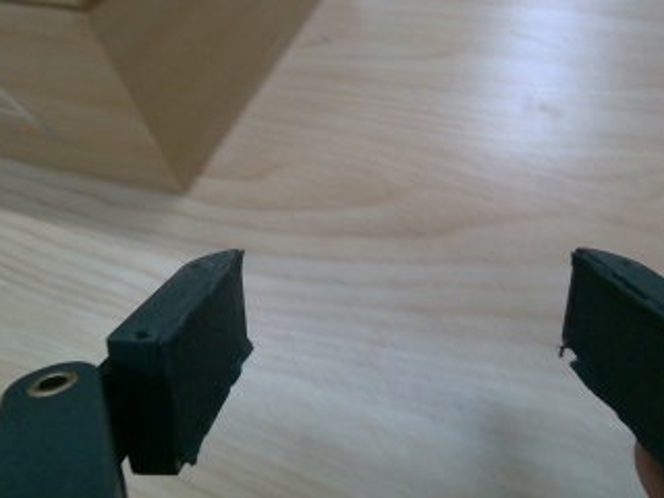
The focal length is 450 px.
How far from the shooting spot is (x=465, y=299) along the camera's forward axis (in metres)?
0.148

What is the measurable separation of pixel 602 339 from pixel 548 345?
0.199 ft

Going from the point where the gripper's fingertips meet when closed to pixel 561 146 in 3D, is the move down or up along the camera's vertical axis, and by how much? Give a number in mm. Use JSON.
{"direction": "up", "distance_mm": 50}

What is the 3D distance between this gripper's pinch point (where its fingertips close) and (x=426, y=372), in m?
0.041

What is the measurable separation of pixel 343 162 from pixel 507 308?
9.1 centimetres

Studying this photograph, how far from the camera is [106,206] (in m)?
0.194

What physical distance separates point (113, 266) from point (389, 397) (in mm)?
114

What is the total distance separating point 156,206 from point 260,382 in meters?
0.091

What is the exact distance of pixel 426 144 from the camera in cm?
19.3

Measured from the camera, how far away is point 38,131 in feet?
0.636

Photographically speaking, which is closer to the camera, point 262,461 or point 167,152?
point 262,461

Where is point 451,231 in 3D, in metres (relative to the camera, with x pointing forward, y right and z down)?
(0.164, 0.045, -0.007)

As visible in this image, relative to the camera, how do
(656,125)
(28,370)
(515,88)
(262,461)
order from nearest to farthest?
(262,461) < (28,370) < (656,125) < (515,88)

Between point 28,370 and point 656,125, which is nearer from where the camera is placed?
point 28,370

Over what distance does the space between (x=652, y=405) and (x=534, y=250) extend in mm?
94

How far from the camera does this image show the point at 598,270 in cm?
7.9

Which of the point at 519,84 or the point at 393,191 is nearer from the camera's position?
the point at 393,191

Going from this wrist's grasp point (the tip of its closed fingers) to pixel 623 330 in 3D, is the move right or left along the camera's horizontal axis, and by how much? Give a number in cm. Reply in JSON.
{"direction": "right", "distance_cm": 3.2}

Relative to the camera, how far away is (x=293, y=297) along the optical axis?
0.516ft

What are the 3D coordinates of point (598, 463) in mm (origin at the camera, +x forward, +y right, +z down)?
(115, 72, 58)

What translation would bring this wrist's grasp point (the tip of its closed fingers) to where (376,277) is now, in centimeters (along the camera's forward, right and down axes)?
(4.6, -0.2, 0.3)

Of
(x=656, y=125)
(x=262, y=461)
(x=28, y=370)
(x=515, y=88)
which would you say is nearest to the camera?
(x=262, y=461)

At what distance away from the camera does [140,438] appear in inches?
2.76

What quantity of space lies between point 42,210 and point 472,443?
7.47 inches

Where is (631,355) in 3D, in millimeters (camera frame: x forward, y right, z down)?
(72, 51, 18)

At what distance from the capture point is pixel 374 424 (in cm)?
13.0

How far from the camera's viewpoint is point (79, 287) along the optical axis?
172mm
